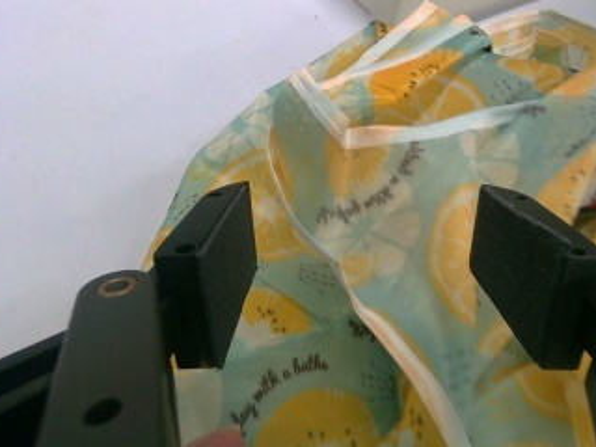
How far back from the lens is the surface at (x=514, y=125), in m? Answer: About 0.155 m
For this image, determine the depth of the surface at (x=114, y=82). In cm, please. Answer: About 24.8 cm
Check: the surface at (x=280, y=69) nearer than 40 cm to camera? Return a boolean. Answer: True
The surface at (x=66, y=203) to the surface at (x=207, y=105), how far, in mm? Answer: About 93 mm
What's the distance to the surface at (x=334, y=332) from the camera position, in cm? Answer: About 14.9 cm
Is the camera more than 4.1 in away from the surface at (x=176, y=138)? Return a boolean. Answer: True
